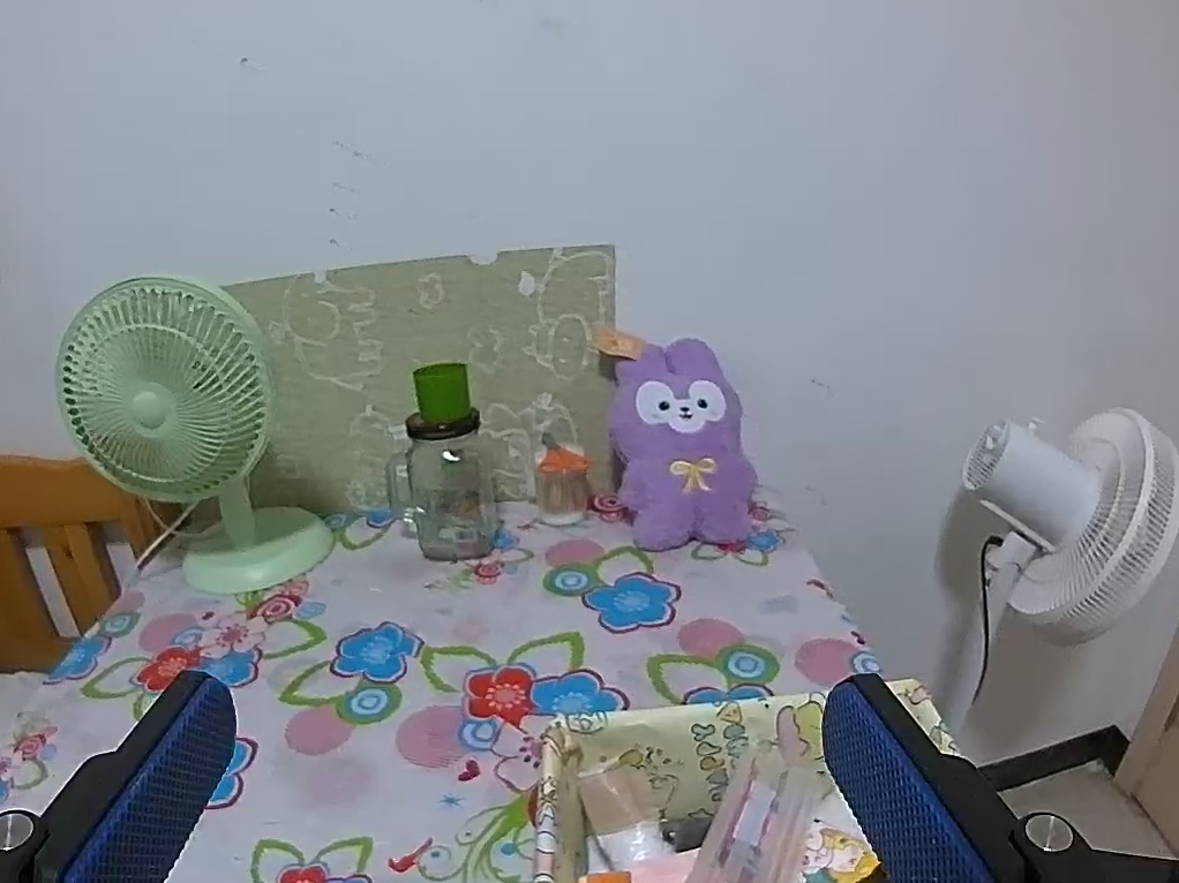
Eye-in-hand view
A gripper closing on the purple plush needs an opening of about 12 cm.
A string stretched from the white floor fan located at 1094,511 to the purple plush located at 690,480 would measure 48 cm.
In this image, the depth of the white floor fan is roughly 60 cm.
